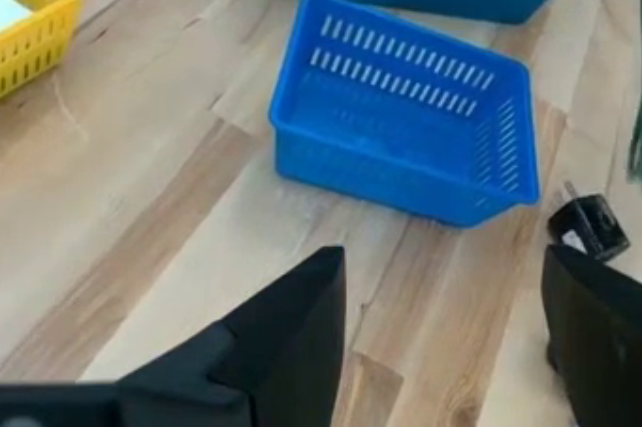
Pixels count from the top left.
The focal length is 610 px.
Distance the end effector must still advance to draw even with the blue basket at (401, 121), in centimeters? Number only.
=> 30.1
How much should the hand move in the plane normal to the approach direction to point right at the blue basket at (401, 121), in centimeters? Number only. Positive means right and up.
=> [-0.7, -5.6]
